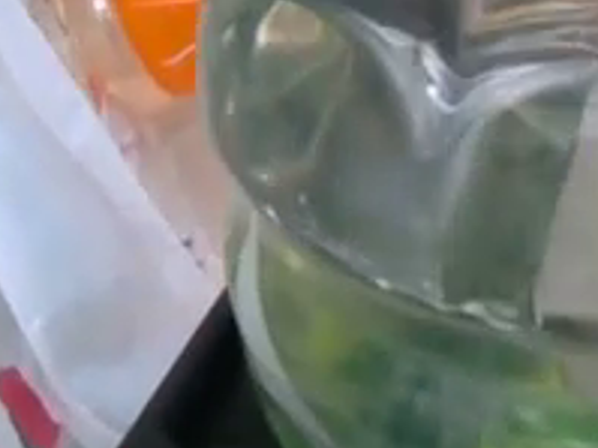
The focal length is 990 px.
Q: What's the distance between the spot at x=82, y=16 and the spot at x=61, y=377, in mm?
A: 162mm
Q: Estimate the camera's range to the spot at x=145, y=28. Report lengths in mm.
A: 347mm.
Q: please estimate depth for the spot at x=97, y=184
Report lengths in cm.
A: The depth is 22.8cm.
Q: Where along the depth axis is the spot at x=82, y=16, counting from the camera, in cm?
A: It's about 34.9cm away.
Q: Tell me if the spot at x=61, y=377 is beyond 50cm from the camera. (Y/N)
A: N
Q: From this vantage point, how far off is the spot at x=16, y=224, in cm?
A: The camera is 21.6cm from the spot at x=16, y=224.
